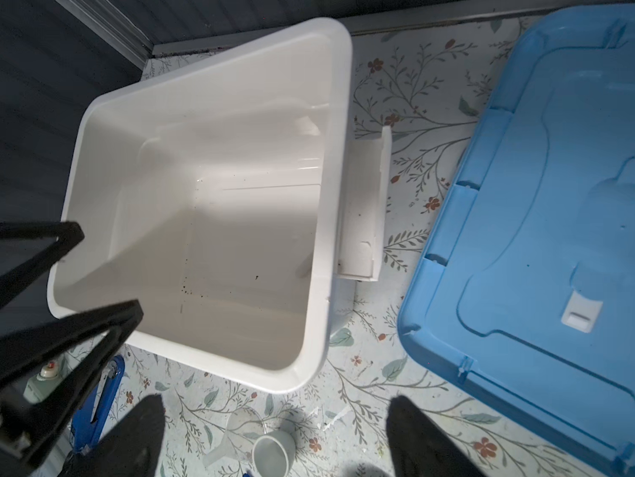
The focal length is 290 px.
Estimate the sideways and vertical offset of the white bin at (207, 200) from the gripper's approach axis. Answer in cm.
10.5 left; 5.5 down
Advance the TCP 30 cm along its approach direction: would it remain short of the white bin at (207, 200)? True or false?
true
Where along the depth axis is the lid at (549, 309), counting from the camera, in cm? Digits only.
24.1
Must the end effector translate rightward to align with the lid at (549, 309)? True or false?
true
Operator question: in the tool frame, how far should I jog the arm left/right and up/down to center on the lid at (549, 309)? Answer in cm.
23.5 right; 6.4 down
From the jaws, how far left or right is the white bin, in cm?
10.5 left
